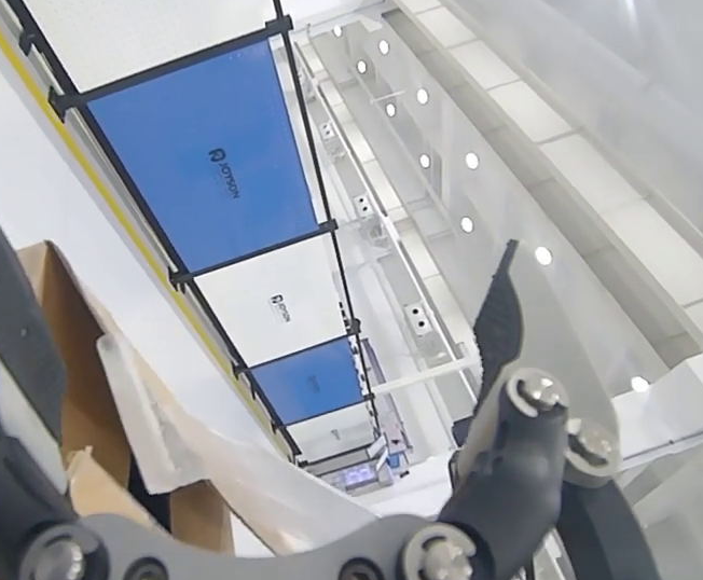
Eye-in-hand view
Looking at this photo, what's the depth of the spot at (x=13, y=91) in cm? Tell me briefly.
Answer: 173cm or so.
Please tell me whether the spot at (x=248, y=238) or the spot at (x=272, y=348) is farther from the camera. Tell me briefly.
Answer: That's the spot at (x=272, y=348).
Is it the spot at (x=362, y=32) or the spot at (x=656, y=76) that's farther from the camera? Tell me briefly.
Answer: The spot at (x=362, y=32) is the farther one.
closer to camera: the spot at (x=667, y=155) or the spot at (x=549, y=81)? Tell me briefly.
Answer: The spot at (x=667, y=155) is the nearer one.
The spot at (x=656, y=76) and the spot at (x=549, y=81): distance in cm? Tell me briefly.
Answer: I'd say 174cm.
